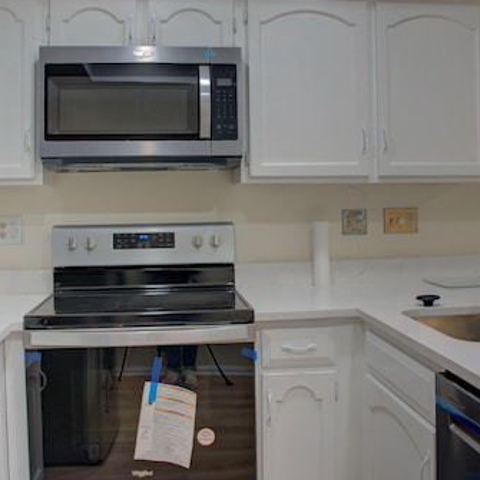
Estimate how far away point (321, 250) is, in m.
1.979
